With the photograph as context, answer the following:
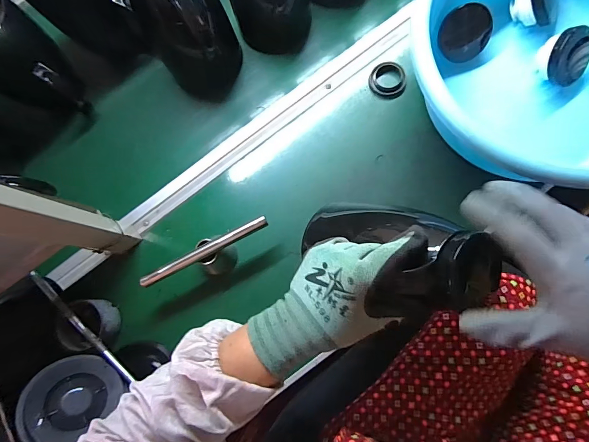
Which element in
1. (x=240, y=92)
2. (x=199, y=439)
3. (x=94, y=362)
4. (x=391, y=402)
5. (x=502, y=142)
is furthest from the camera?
(x=240, y=92)

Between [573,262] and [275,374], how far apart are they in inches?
9.91

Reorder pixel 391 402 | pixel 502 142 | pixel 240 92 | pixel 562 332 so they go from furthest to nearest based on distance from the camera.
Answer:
1. pixel 240 92
2. pixel 502 142
3. pixel 391 402
4. pixel 562 332

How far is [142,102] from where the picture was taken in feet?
2.00

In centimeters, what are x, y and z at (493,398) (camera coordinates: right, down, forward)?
(23.1, 20.6, 39.7)

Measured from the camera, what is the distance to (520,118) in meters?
0.54

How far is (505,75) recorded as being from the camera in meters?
0.54

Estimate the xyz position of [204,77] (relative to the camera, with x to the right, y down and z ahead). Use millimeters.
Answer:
(-145, -229, 561)

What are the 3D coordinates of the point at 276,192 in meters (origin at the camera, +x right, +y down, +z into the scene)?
(-0.029, -0.046, 0.569)

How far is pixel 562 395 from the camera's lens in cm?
40.5

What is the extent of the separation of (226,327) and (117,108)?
456mm

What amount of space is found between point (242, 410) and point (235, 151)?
40.1 cm

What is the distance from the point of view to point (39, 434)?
40.0cm

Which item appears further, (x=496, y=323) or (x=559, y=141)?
(x=559, y=141)

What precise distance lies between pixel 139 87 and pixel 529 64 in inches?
24.68

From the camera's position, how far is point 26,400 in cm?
41.1

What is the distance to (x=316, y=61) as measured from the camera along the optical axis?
64.4 centimetres

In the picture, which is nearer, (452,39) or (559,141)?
(559,141)

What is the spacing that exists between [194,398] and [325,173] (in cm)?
37.5

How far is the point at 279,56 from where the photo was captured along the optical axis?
0.63 meters

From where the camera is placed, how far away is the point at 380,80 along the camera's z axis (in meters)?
0.56

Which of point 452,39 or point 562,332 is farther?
point 452,39
